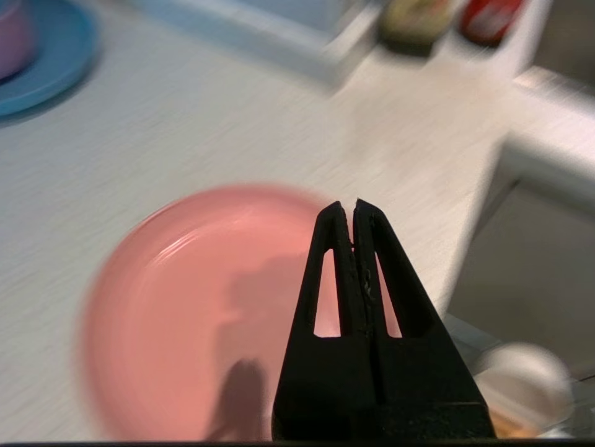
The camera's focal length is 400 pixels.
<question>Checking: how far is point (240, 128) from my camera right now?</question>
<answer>35.7 centimeters</answer>
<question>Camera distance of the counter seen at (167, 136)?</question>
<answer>35.1 centimeters</answer>
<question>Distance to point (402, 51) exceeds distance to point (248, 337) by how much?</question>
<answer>14.8 centimeters</answer>
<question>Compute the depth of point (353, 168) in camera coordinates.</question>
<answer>33.6 centimeters</answer>
